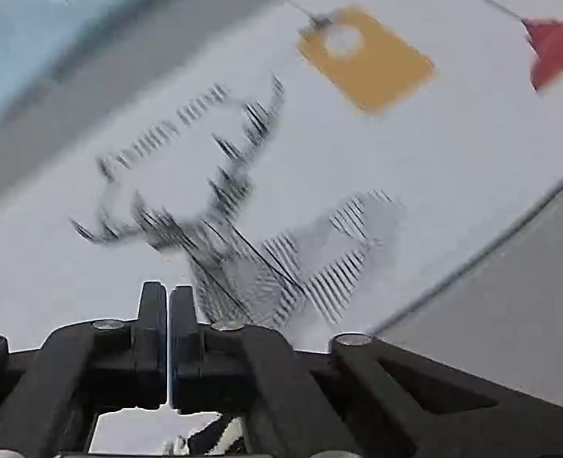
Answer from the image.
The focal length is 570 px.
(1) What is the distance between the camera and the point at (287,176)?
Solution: 14.1 inches
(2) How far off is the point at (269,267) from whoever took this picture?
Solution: 12.8 inches
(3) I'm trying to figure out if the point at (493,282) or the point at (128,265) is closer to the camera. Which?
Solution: The point at (493,282)
